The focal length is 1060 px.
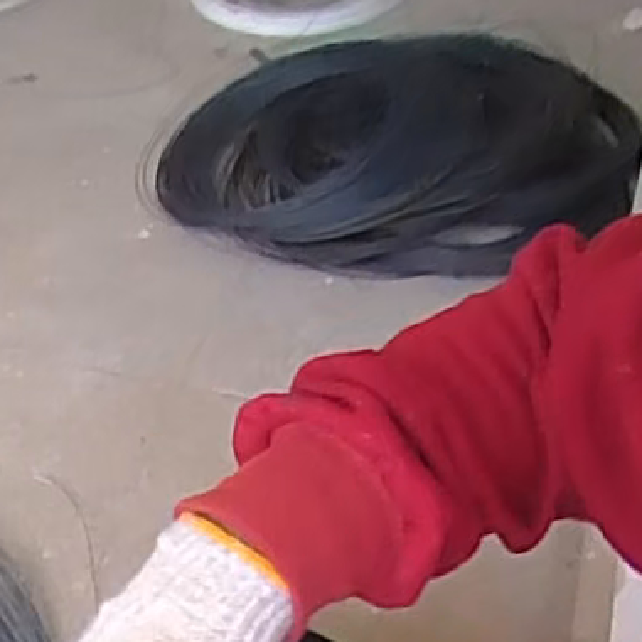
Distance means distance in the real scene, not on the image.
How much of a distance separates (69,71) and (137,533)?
652 mm

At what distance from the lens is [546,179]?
1081 millimetres

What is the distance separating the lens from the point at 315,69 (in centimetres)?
118.3

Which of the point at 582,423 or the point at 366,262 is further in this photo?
the point at 366,262

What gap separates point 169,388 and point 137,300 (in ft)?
0.34

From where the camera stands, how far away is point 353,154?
3.454 ft

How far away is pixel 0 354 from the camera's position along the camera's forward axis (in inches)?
36.69

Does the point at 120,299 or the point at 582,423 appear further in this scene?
the point at 120,299

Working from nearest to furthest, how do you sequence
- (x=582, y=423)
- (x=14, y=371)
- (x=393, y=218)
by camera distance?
1. (x=582, y=423)
2. (x=14, y=371)
3. (x=393, y=218)

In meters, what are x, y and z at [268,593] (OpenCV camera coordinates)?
(-0.017, 0.088, 0.341)

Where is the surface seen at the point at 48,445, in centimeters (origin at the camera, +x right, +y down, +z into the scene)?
(-23.2, 10.6, 88.2)

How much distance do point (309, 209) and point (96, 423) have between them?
287 mm

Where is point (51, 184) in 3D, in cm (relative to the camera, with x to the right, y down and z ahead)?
(-30.0, -15.2, 115.9)

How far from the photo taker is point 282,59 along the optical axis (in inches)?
49.56

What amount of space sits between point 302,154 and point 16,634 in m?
0.58

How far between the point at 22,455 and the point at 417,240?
414 millimetres

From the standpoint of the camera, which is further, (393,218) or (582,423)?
(393,218)

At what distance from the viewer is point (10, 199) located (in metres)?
1.13

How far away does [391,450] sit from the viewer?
0.36m

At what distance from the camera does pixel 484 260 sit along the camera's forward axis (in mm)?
1027

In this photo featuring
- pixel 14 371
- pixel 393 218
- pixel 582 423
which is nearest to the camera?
pixel 582 423

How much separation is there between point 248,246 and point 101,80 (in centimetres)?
39.7

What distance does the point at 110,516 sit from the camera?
84.4 centimetres
